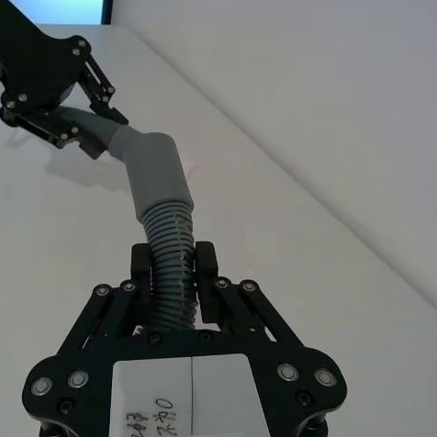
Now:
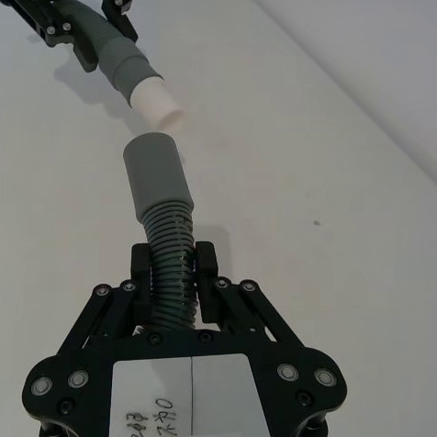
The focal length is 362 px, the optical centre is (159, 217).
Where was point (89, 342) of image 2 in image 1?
on the gripper
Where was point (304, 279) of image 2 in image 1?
hidden
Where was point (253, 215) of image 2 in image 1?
hidden
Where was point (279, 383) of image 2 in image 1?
on the gripper
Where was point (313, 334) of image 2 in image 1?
hidden
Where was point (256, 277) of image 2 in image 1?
hidden
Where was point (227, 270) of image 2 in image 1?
hidden
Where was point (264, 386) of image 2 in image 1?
on the gripper
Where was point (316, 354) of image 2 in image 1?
on the gripper
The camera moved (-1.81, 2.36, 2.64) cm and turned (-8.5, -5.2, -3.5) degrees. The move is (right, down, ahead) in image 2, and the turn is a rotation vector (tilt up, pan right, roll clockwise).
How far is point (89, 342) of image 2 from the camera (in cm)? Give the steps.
In image 1: it moves with the camera, so can't triangulate
Depth ≈ 12.9 cm
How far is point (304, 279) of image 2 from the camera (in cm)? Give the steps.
In image 1: hidden, so can't triangulate
Depth ≈ 23.0 cm
